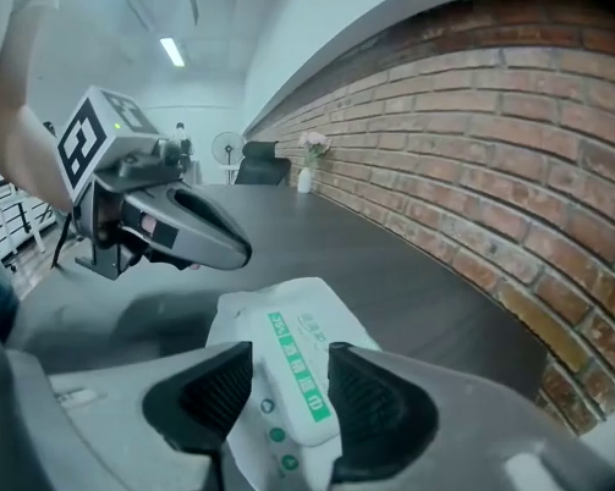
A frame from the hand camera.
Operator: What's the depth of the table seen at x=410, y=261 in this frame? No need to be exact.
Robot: Roughly 38 cm from the viewpoint.
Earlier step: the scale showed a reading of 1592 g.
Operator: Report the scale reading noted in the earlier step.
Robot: The scale reading was 1592 g.
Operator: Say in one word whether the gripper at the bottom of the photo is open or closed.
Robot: Open
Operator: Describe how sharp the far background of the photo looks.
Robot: The far background looks hazy and soft, with little fine detail.
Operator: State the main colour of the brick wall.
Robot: The brick wall is mainly reddish-brown.
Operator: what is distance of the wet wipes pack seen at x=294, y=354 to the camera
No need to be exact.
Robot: Depth: 12 cm.
